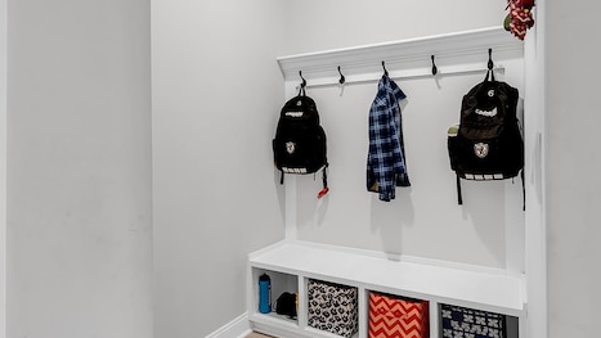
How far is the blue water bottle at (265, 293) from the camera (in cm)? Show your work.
Edges: (264, 273), (265, 313)
Physical size ≈ 25.7 cm
Apparent size = √((265 − 264)² + (313 − 273)²) = 40 px
Focal length ≈ 380 px
Depth = focal length × physical size ÷ apparent size = 380 × 25.7 ÷ 40 = 244.2 cm
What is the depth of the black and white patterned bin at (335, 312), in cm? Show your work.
Edges: (332, 282), (332, 334)
Physical size ≈ 29.0 cm
Apparent size = 334 − 282 = 52 px
Depth = focal length × physical size ÷ apparent size = 380 × 29.0 ÷ 52 = 211.9 cm
